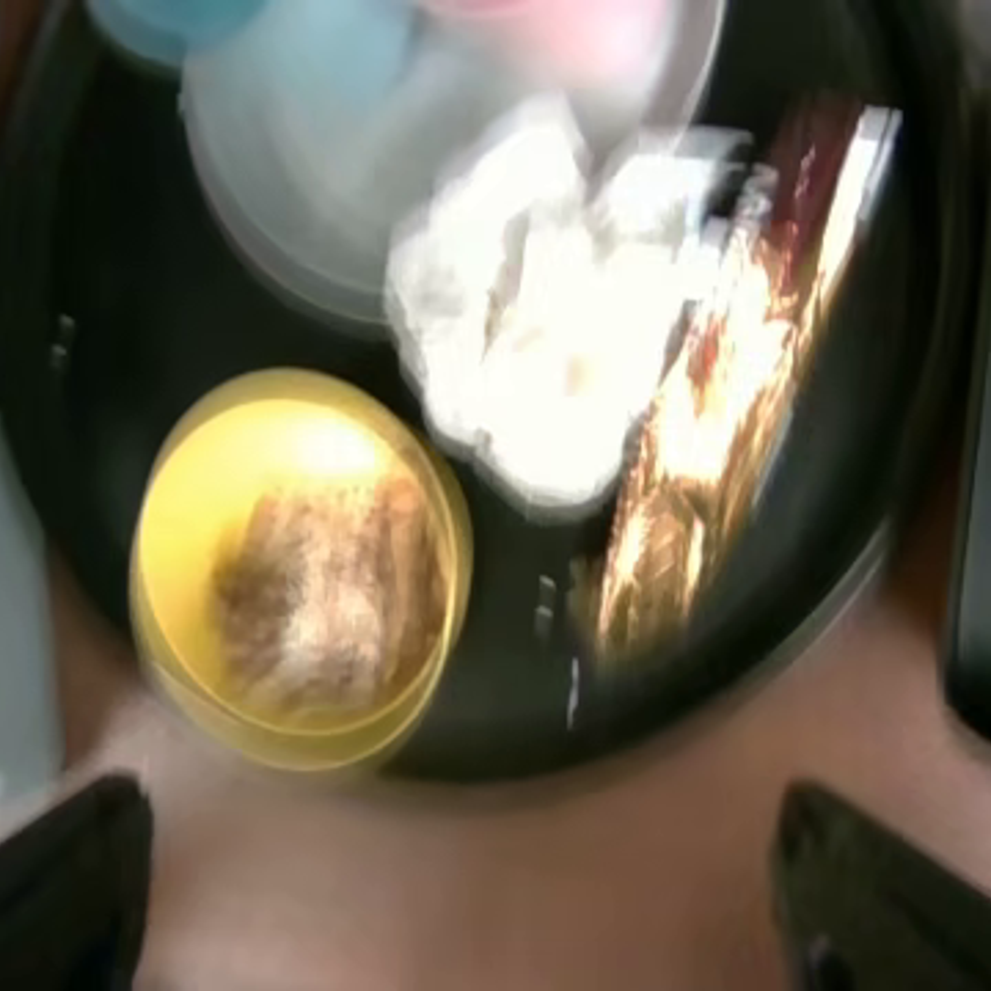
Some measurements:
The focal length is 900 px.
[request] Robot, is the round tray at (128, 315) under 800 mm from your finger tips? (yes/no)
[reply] Yes.
